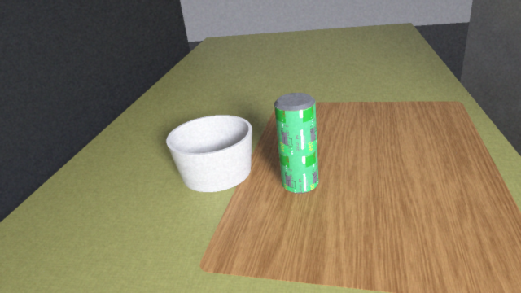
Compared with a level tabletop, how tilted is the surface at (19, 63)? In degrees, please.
90°
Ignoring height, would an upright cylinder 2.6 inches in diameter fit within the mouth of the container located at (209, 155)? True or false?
true
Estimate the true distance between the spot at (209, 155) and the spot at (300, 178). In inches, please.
5.1 inches
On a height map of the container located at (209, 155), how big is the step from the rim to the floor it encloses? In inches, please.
2.6 inches
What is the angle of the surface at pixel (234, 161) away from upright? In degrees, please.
8°
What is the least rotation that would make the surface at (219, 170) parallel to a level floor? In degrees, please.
82°
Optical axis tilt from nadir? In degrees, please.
61°
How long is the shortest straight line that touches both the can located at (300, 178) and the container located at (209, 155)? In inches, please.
1.9 inches
